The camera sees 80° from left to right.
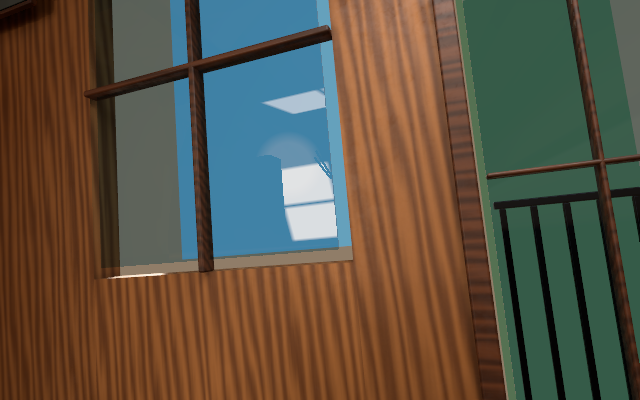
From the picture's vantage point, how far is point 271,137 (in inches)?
82.66

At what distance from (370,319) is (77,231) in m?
1.459

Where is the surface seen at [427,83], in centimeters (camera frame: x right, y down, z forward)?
(38.1, -41.3, 135.3)

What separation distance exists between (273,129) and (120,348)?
1290 millimetres

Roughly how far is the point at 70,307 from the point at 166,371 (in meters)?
0.614

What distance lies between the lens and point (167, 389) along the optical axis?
5.279 ft

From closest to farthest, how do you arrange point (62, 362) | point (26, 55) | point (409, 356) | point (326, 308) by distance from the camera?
point (409, 356)
point (326, 308)
point (62, 362)
point (26, 55)

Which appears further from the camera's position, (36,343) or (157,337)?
(36,343)

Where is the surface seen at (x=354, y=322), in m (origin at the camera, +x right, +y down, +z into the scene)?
(0.124, 0.441, 1.374)

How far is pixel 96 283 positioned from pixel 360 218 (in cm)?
129.0

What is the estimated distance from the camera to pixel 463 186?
1.251 meters

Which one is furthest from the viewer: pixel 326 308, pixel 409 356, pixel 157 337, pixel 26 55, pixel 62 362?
pixel 26 55

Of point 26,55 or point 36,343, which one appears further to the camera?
point 26,55

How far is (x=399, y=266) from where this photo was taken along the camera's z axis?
133.7 cm

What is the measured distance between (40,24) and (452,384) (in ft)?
8.496

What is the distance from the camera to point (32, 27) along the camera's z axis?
80.90 inches

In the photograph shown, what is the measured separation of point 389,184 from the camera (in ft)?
4.495

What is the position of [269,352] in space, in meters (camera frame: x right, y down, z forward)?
(-0.195, 0.588, 1.472)

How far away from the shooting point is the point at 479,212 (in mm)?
1230

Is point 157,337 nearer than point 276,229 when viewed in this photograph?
Yes

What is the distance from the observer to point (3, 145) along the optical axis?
2.060 m

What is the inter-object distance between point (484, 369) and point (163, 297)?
1.280 meters

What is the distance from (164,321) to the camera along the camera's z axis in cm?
163.9
